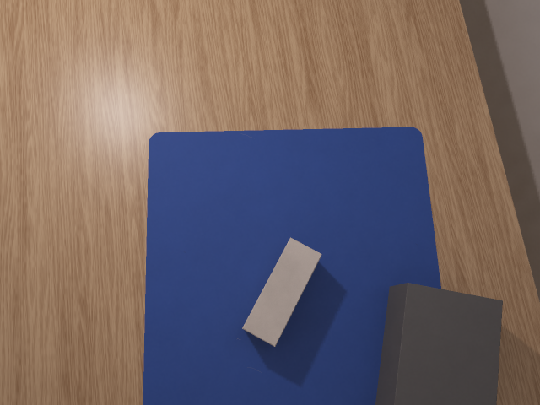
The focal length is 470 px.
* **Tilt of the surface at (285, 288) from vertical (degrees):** 90
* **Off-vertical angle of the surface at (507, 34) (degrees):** 0
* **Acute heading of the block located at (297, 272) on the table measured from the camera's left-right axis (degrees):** 62
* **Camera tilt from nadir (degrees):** 14
